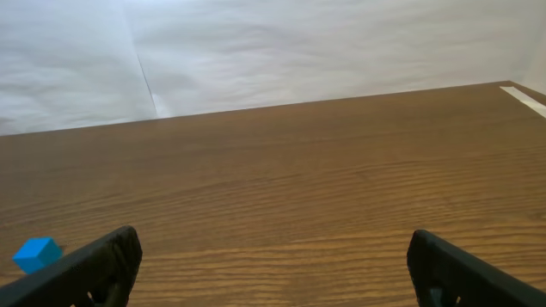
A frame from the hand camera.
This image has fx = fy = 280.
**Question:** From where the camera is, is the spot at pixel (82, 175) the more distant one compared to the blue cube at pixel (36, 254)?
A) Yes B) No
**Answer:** A

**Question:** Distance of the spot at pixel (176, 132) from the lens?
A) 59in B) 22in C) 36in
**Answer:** B

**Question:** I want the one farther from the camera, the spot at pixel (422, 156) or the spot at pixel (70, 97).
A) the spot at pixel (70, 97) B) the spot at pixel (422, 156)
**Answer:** A

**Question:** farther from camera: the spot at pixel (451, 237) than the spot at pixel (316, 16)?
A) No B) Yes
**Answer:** A

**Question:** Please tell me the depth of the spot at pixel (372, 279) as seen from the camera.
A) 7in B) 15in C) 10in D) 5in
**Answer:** C

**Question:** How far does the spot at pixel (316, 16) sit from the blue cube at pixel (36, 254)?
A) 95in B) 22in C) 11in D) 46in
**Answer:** B

